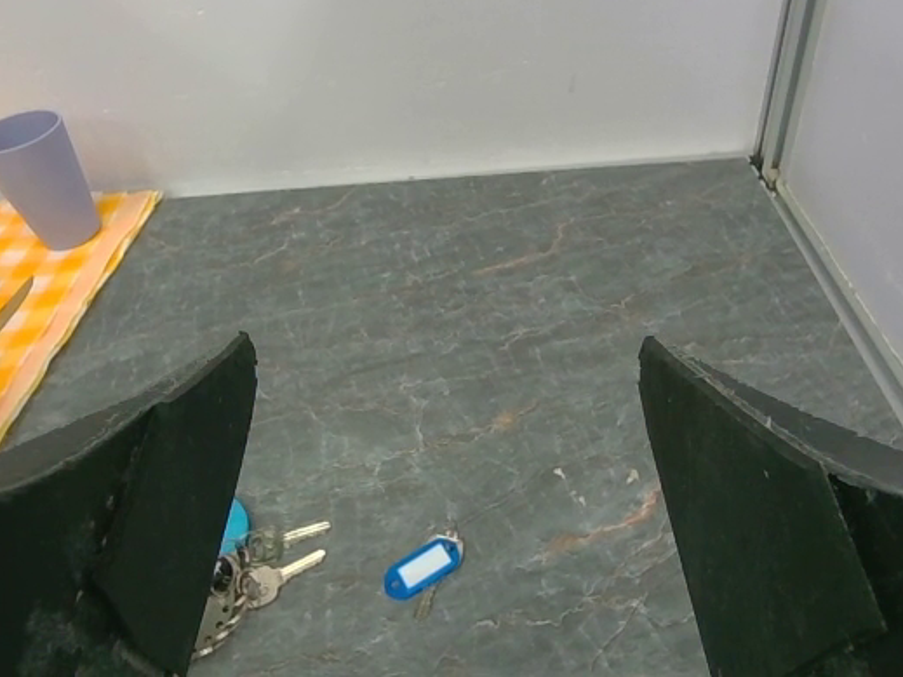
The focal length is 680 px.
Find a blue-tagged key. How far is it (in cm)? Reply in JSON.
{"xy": [435, 559], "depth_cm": 40.9}
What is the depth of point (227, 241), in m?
0.699
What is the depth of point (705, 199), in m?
0.669
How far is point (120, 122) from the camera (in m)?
0.752
